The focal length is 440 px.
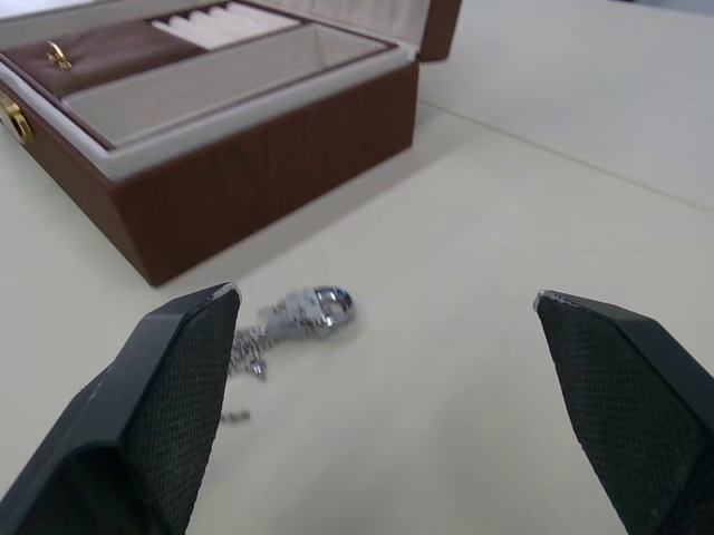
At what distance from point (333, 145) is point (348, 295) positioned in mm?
86

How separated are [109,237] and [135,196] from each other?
0.05 metres

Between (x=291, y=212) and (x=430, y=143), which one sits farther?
(x=430, y=143)

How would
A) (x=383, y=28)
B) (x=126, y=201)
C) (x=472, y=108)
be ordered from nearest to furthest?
(x=126, y=201), (x=383, y=28), (x=472, y=108)

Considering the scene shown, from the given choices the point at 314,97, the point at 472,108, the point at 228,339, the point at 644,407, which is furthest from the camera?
the point at 472,108

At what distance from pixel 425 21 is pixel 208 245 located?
160 millimetres

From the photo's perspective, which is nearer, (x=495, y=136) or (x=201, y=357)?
(x=201, y=357)

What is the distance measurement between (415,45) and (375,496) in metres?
0.24

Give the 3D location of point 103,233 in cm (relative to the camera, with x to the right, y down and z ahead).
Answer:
(-11.8, -1.6, 20.2)

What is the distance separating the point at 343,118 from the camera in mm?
212

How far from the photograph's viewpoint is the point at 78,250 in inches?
7.84

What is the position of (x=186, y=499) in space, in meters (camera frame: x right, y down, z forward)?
(-0.027, 0.038, 0.070)

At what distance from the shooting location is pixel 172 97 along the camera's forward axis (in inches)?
8.18

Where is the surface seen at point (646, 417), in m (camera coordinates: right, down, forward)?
(0.045, 0.023, 0.066)

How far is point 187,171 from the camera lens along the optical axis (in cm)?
16.6

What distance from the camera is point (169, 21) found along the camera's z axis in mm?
276

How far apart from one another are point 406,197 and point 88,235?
0.515 ft

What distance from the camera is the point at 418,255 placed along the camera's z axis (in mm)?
193

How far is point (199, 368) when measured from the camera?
0.249ft

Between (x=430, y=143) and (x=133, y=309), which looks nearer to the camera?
(x=133, y=309)

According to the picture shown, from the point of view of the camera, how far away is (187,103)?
0.695 ft

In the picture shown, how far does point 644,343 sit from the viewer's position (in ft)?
0.23
